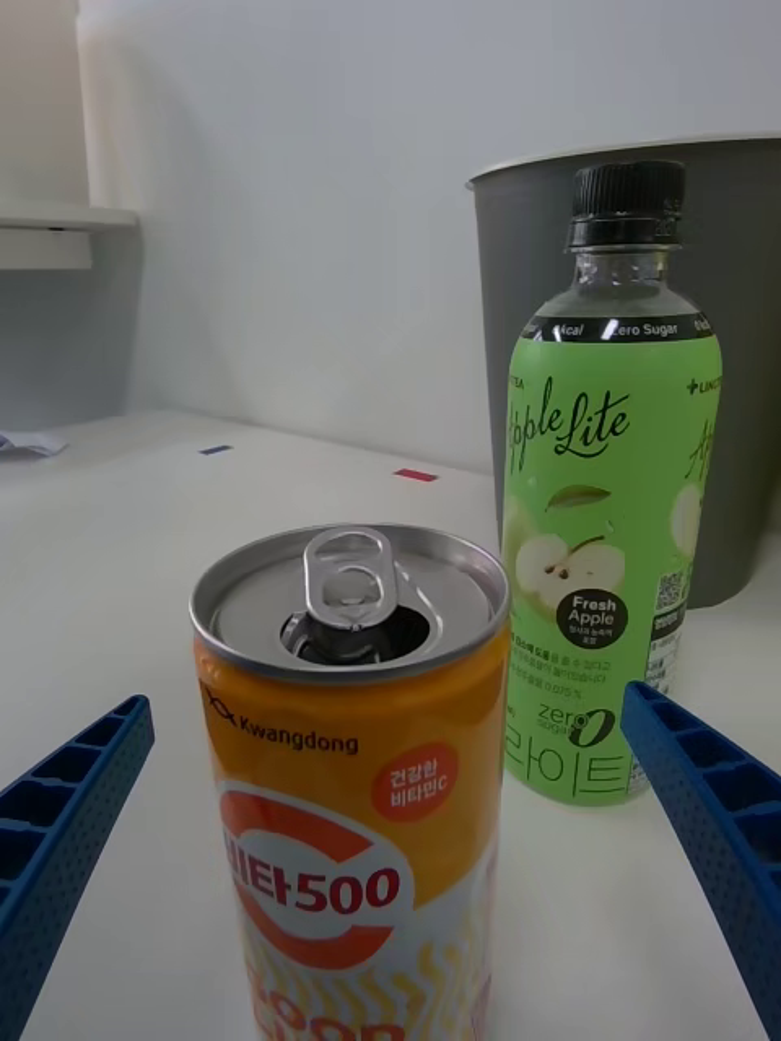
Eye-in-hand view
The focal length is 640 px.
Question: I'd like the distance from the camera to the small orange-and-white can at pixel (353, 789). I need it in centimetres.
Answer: 8.8 centimetres

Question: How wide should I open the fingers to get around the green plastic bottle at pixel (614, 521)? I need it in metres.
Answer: 0.059 metres

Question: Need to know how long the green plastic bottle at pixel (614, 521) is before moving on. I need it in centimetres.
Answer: 20.4 centimetres

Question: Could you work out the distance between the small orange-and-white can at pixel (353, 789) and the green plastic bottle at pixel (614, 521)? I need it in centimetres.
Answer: 12.6 centimetres

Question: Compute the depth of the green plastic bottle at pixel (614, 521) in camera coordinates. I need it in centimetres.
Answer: 18.5 centimetres

